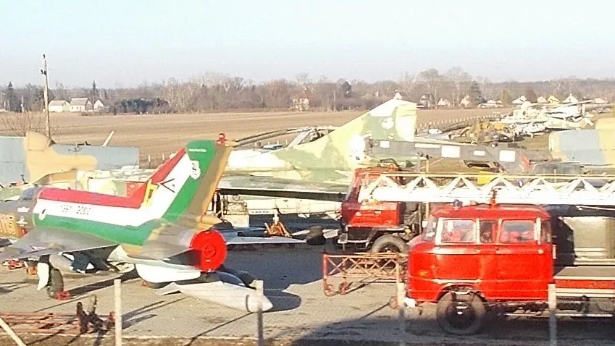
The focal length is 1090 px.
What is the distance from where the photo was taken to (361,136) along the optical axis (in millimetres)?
34565

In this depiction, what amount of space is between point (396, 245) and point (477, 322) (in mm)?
6848

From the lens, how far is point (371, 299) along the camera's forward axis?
22111 millimetres

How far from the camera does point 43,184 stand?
28.4m

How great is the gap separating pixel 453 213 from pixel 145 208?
6921mm

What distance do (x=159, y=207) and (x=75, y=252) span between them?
205 centimetres

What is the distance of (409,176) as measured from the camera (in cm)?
2160

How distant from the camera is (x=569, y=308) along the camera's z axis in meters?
18.0

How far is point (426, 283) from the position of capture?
18.3 m

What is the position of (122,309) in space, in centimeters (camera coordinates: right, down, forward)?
(-341, 251, 1982)

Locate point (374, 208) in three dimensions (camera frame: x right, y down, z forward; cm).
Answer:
(152, 82, 2539)

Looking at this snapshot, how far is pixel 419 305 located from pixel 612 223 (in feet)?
13.2

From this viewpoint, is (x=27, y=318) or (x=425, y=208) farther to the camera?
(x=425, y=208)

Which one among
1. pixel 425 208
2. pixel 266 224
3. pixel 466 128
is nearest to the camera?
pixel 425 208

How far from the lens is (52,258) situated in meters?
22.1

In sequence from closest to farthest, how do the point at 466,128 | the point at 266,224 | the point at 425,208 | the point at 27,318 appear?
the point at 27,318, the point at 425,208, the point at 266,224, the point at 466,128

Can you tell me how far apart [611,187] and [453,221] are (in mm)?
3408

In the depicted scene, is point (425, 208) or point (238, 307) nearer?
point (238, 307)

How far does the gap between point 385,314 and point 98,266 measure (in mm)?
6667

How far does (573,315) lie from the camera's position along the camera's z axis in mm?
17986

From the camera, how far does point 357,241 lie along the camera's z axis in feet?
83.4

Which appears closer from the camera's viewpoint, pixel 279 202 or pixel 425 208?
pixel 425 208

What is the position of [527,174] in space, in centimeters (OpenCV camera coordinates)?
(428, 4, 2199)
